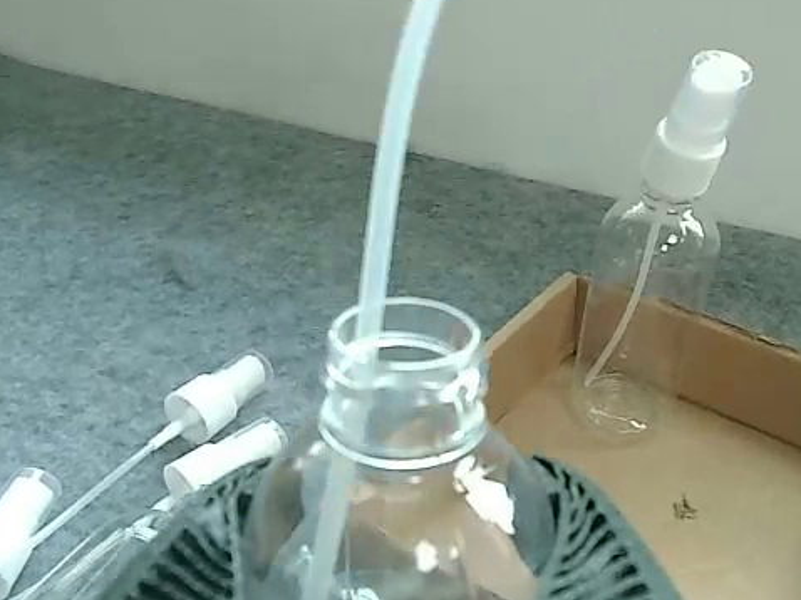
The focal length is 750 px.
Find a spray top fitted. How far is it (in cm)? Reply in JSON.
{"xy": [689, 143], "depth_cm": 22.6}
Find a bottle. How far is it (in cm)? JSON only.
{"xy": [656, 247], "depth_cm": 25.3}
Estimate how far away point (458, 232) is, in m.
0.424
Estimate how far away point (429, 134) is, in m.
0.496
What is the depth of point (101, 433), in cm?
29.5
